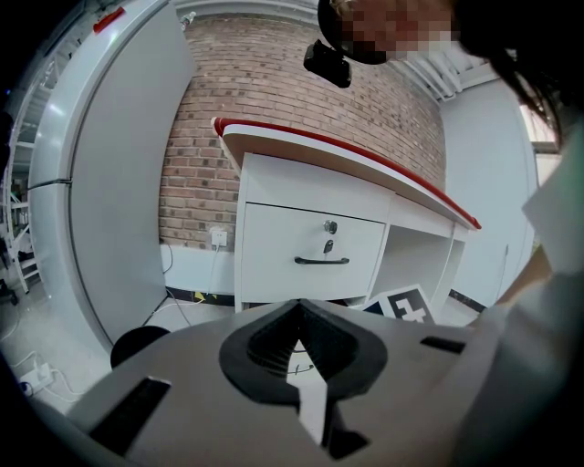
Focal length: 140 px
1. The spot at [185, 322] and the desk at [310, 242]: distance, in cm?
~86.7 cm
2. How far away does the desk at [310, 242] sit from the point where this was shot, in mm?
~248 mm
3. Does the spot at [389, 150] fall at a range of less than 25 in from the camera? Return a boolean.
false
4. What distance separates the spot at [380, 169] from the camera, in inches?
~7.2 in
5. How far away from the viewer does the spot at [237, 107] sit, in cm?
~61.2 cm
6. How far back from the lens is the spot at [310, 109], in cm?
~70.0 cm
